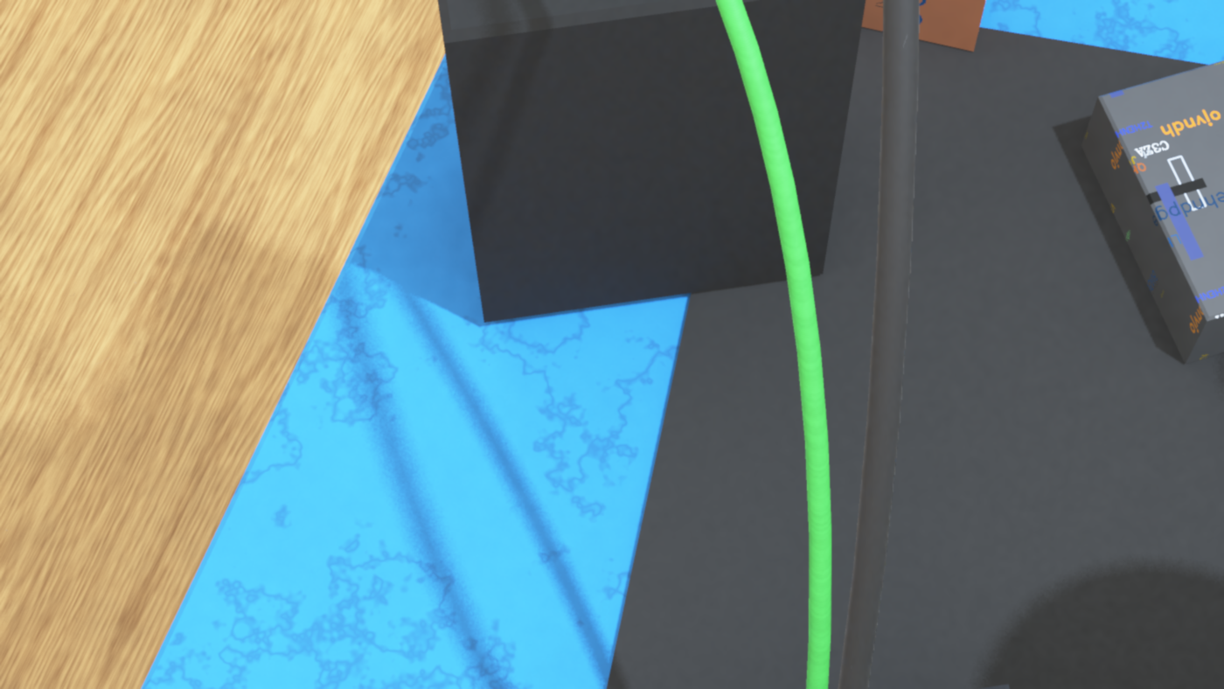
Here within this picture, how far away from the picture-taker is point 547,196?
0.580 meters

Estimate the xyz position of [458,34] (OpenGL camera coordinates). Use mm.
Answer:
(-34, 70, -510)

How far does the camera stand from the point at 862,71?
675 mm

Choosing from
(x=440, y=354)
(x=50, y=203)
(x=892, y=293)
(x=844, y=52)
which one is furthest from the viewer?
(x=50, y=203)

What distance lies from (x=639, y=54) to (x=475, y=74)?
0.038m

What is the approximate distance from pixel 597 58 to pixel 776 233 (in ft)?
0.363

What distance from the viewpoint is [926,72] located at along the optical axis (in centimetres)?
67.5

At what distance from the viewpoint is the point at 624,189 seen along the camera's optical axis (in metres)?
0.583

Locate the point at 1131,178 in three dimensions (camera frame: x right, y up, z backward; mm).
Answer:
(144, 46, -631)

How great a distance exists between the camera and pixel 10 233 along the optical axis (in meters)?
1.557

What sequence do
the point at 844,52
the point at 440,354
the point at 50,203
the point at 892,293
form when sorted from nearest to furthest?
the point at 892,293, the point at 844,52, the point at 440,354, the point at 50,203

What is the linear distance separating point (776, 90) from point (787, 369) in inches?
4.26

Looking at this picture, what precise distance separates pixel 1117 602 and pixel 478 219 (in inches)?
7.76

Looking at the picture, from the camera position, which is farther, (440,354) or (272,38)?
(272,38)

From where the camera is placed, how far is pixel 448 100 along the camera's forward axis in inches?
26.61

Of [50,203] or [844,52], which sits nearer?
[844,52]

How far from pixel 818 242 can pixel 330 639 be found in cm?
17.1

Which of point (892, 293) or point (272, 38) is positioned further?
point (272, 38)

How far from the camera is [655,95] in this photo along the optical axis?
1.785 feet

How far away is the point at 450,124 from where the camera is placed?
0.672m

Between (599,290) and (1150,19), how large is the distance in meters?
0.193

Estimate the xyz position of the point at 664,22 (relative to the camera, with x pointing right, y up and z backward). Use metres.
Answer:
(0.012, 0.073, -0.516)

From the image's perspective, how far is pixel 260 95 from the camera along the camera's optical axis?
1602mm
